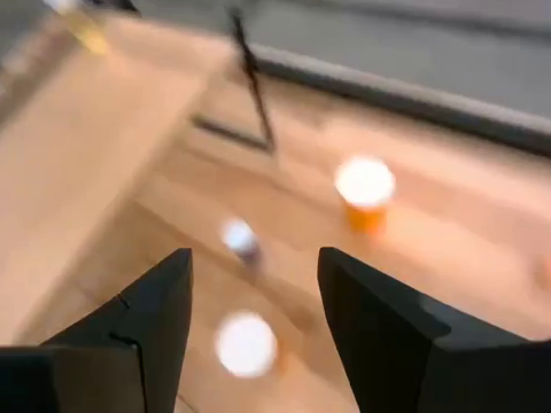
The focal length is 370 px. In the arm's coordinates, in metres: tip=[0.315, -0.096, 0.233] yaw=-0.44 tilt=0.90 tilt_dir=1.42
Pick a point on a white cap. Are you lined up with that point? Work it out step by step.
White cap: pixel (245, 339)
Spot straight below the gripper: (337, 353)
Error right in the image ≈ -0.059 m
Error up in the image ≈ 0.005 m
Image right, in the arm's axes = (cos(yaw), sin(yaw)) = (cos(-0.44), sin(-0.44)) = (0.905, -0.426)
Image up, in the arm's axes = (-sin(yaw), cos(yaw)) = (0.426, 0.905)
Move = error right × image right + error up × image up = -0.059 × (0.905, -0.426) + 0.005 × (0.426, 0.905) = (-0.051, 0.030) m
Goal = tip + move = (0.315, -0.096) + (-0.051, 0.030) = (0.264, -0.066) m
Length of the move = √((-0.051)² + 0.030²) = 0.059 m
Lined up (within 0.02 m)? 0.059 ≥ 0.02, so no
